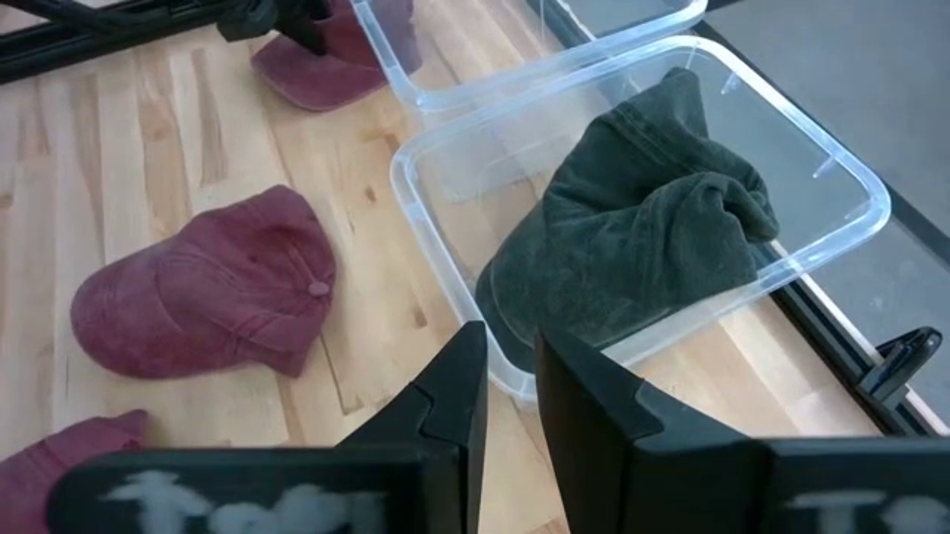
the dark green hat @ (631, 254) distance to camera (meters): 0.26
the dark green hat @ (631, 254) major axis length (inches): 8
